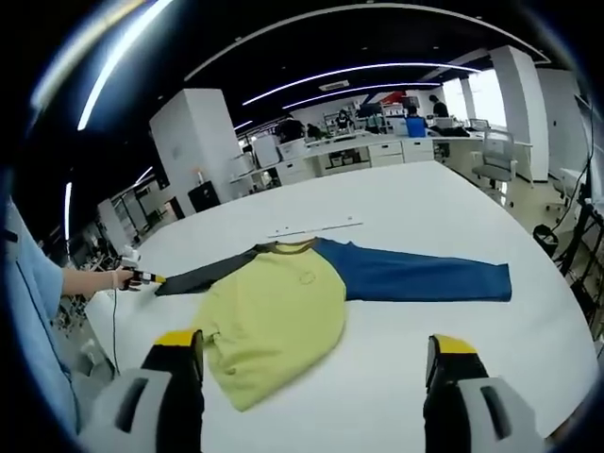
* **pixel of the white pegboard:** Not in frame.
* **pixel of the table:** (425, 217)
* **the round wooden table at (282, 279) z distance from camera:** Not in frame.
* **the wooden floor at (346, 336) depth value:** Can't see any wooden floor.
